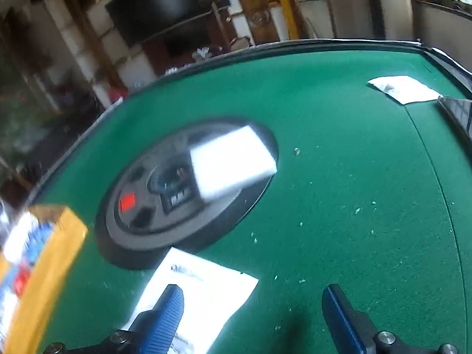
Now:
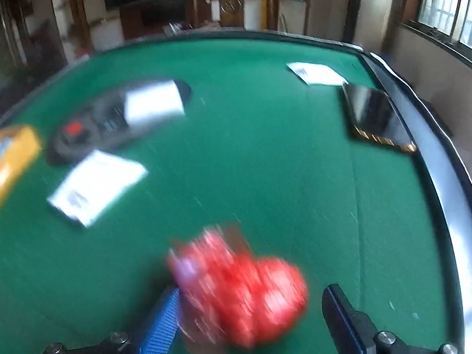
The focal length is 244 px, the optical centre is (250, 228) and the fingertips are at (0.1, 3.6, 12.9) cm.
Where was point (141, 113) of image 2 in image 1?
[216, 182]
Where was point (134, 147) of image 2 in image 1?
[222, 234]
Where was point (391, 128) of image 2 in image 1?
out of view
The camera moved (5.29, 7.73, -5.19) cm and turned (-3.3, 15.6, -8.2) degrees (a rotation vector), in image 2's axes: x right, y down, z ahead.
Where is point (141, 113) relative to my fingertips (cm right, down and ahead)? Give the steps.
Same point in image 1: (216, 182)
Lens distortion: too large to triangulate
Depth ≈ 25.2 cm
Right of the camera ≈ -13.3 cm
Down from the camera ≈ -14.0 cm
From the fingertips = (right, down, depth) − fingertips = (-13.3, -14.0, 25.2) − (0.1, 3.6, 12.9) = (-13.4, -17.6, 12.3) cm
Would the fingertips close on that exact spot? no
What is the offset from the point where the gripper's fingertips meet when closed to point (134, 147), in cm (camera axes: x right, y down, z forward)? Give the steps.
Same point in image 1: (222, 234)
Lens distortion: too large to triangulate
Depth ≈ 23.5 cm
Right of the camera ≈ -12.7 cm
Down from the camera ≈ -8.8 cm
From the fingertips = (right, down, depth) − fingertips = (-12.7, -8.8, 23.5) − (0.1, 3.6, 12.9) = (-12.8, -12.4, 10.6) cm
Would the fingertips close on that exact spot? no
